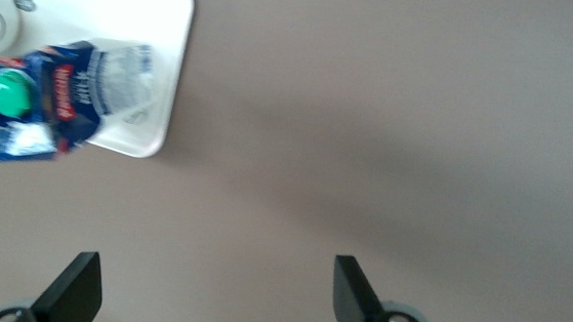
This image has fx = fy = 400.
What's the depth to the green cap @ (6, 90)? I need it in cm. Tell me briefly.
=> The green cap @ (6, 90) sits about 27.7 centimeters away.
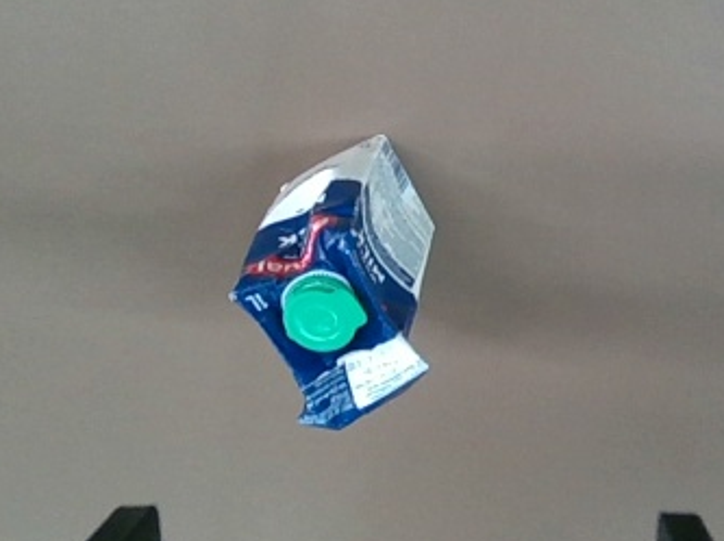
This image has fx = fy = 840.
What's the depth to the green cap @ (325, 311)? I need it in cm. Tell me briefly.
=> The green cap @ (325, 311) sits about 35.9 centimeters away.
